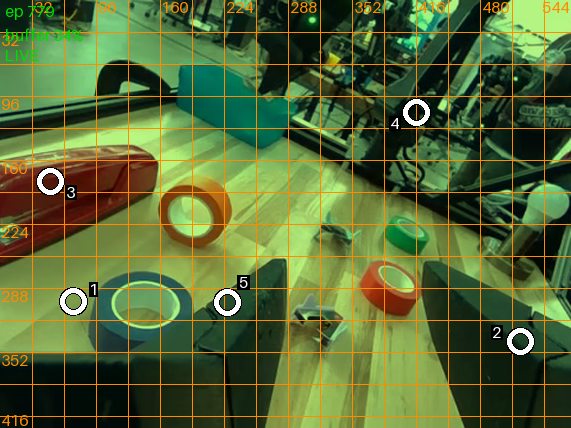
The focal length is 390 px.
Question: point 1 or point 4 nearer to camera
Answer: point 1

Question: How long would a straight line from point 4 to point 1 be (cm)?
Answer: 59.7

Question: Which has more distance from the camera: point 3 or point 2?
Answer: point 3

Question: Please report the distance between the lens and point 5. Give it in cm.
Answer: 7.8

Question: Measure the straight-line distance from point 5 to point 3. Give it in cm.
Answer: 26.7

